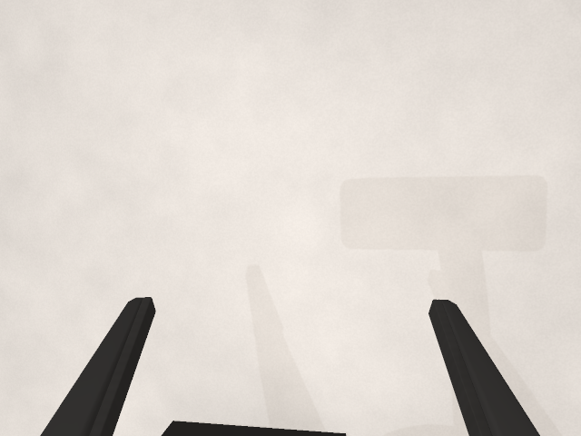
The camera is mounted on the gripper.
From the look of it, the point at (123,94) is 6.9 in from the camera.
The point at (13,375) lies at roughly 8.0 in from the camera.
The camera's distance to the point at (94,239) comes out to 7.3 in.
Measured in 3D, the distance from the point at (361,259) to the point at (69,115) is 5.7 in.
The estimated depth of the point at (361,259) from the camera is 6.5 in.
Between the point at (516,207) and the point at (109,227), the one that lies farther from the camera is the point at (109,227).
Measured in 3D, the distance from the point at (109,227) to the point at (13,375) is 3.8 in.
